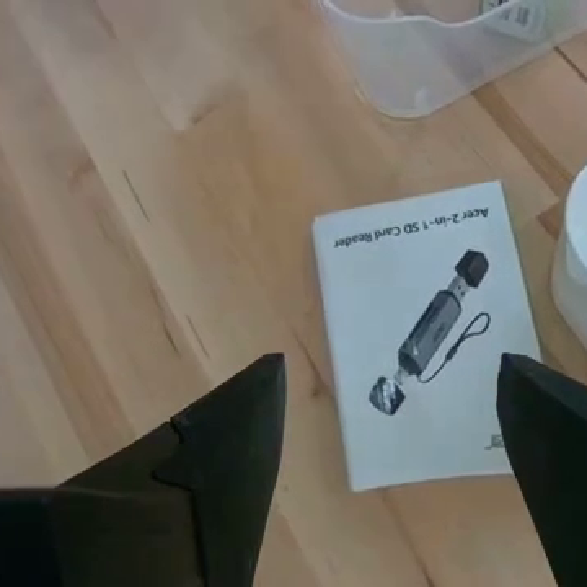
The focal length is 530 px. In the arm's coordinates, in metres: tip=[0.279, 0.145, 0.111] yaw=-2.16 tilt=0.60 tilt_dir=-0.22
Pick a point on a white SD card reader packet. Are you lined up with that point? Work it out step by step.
White SD card reader packet: pixel (428, 331)
Going straight down, the gripper lands at: (442, 393)
Gap right in the image ≈ -0.006 m
Gap up in the image ≈ 0.025 m
Image right, in the arm's axes = (cos(yaw), sin(yaw)) = (cos(-2.16), sin(-2.16)) = (-0.556, -0.831)
Image up, in the arm's axes = (-sin(yaw), cos(yaw)) = (0.831, -0.556)
Move = gap right × image right + gap up × image up = -0.006 × (-0.556, -0.831) + 0.025 × (0.831, -0.556) = (0.024, -0.009) m
Goal = tip + move = (0.279, 0.145) + (0.024, -0.009) = (0.303, 0.136) m
Length of the move = √(0.024² + (-0.009)²) = 0.026 m
Lined up (within 0.02 m)? 0.026 ≥ 0.02, so no
